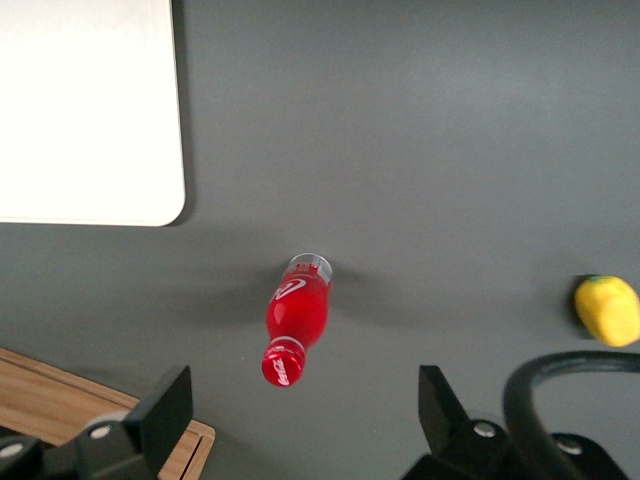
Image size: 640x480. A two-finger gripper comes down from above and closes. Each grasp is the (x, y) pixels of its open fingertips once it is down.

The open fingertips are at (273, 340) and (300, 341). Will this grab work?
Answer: No

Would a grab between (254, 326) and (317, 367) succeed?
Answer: Yes

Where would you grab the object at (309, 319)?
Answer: [[248, 335], [327, 342]]

